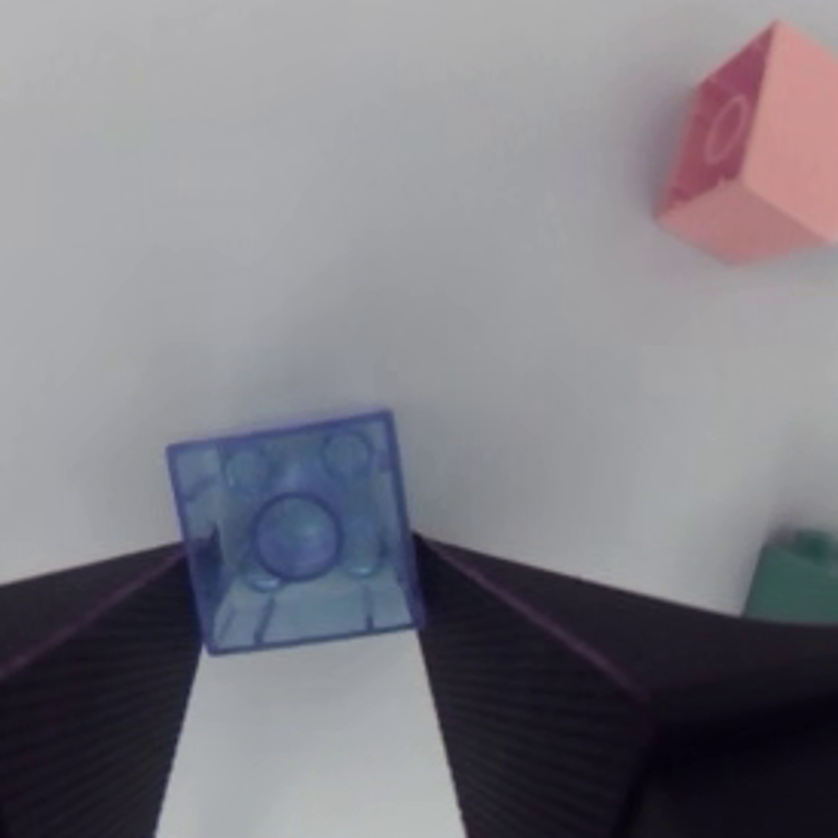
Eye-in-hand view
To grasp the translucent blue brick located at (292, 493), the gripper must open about 4 centimeters.
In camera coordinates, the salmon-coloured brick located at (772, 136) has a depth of 8 centimeters.
